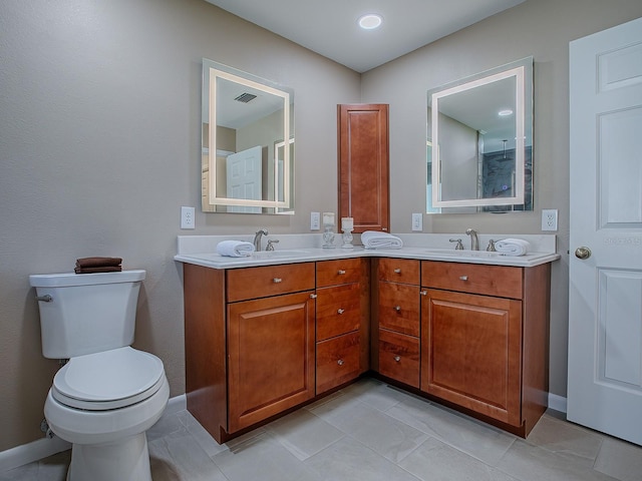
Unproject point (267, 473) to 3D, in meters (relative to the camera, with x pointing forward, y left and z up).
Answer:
(1.48, 0.23, -0.98)

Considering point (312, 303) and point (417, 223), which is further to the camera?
point (417, 223)

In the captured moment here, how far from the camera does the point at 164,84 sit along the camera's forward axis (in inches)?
75.3

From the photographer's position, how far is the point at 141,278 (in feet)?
5.63

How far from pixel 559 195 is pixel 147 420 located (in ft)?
7.34

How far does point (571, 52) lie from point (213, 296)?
2.23m

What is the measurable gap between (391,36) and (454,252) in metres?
1.54

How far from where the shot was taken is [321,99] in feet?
8.90

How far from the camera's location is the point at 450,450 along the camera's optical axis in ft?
5.34

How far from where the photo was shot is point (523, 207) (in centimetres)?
208

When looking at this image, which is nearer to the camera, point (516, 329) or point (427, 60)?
point (516, 329)

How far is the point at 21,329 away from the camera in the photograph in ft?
5.01

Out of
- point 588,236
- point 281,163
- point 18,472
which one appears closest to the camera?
point 18,472

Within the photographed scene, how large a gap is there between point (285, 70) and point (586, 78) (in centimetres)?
178

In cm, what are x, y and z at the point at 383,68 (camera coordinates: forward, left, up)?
(284, -51, 139)

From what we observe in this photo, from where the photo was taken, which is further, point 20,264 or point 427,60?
point 427,60

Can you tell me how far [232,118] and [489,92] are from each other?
5.32 feet

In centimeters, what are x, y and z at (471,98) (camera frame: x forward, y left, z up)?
(231, -99, 93)

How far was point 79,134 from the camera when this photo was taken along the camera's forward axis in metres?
1.65

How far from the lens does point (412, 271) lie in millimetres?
2068

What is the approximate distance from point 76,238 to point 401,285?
173 cm

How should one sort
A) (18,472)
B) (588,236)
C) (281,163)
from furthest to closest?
(281,163) → (588,236) → (18,472)

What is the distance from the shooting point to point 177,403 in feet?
6.47
